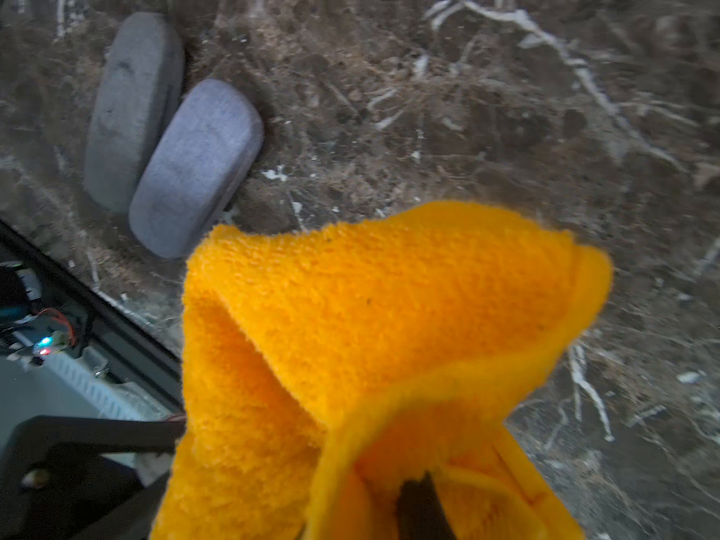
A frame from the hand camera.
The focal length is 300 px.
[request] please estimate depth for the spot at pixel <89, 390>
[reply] Somewhere near 396 mm.
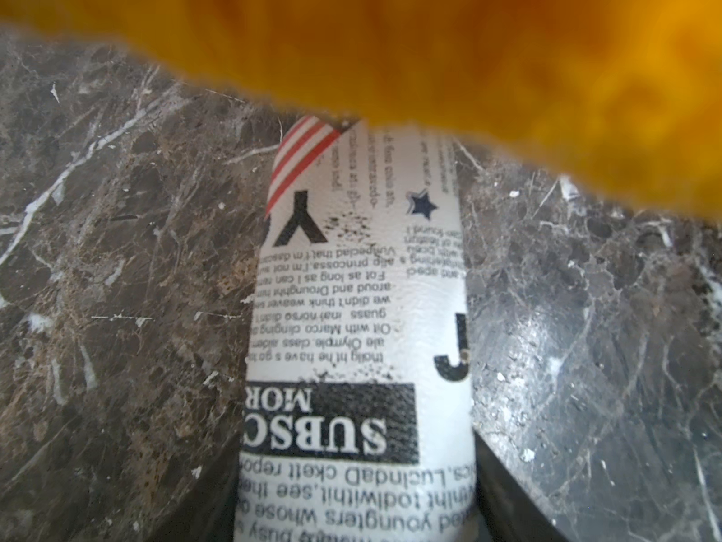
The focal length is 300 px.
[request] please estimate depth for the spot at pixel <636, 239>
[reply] Somewhere near 167 mm.
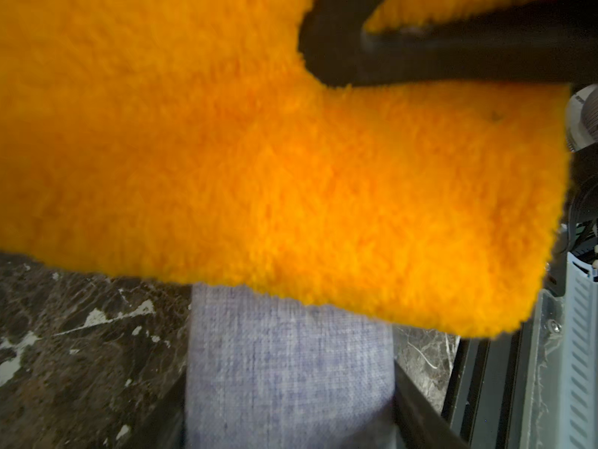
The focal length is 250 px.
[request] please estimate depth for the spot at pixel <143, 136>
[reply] Somewhere near 48 mm.
